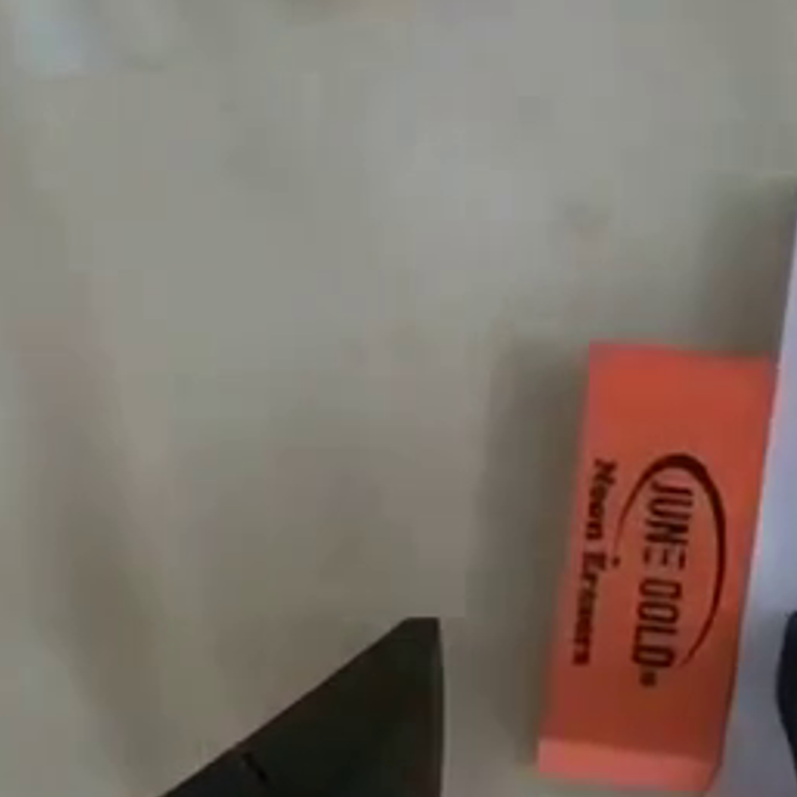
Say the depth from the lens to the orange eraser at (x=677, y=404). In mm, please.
94 mm
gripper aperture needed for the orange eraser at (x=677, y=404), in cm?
1.7 cm
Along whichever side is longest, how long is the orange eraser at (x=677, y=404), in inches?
1.7 in
